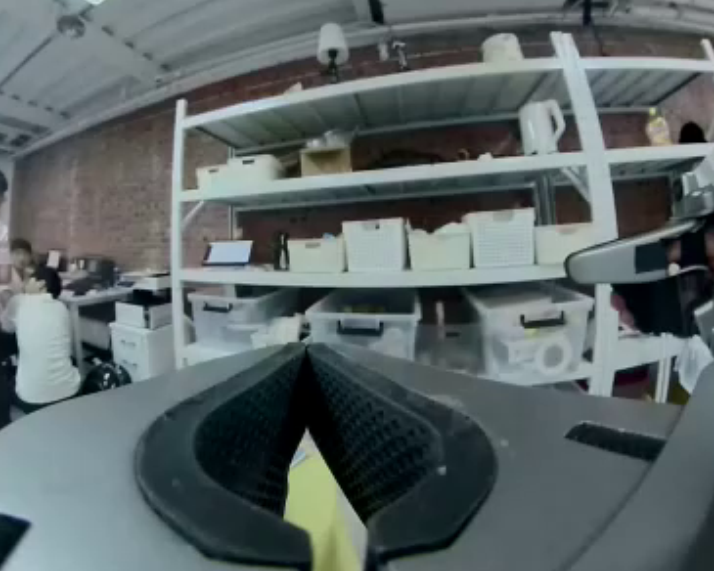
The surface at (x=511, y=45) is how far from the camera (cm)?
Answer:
103.6 cm.
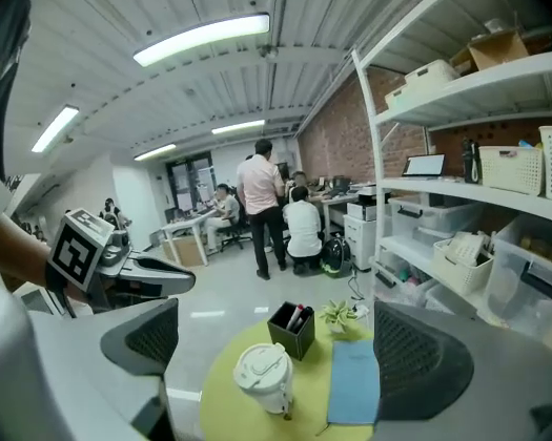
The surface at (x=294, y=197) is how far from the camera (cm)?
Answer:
177.4 cm.
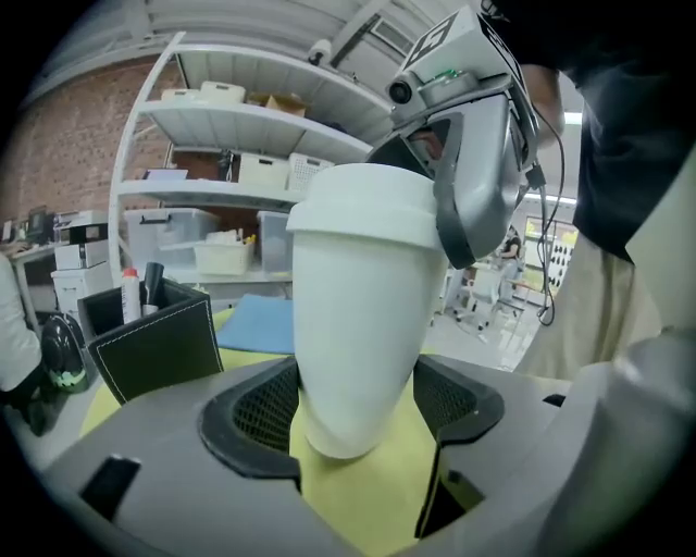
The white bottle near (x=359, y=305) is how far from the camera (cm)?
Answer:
5.2 cm.
